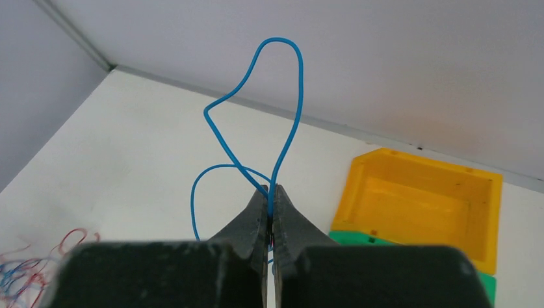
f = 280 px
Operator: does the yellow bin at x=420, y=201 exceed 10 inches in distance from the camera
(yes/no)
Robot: yes
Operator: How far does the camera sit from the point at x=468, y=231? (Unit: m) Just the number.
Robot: 0.362
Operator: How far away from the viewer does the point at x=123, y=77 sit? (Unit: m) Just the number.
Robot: 0.741
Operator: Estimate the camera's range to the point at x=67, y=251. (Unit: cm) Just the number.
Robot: 51.1
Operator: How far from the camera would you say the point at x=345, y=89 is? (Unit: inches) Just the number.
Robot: 17.0
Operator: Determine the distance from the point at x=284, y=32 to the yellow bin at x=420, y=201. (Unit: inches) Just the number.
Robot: 12.3
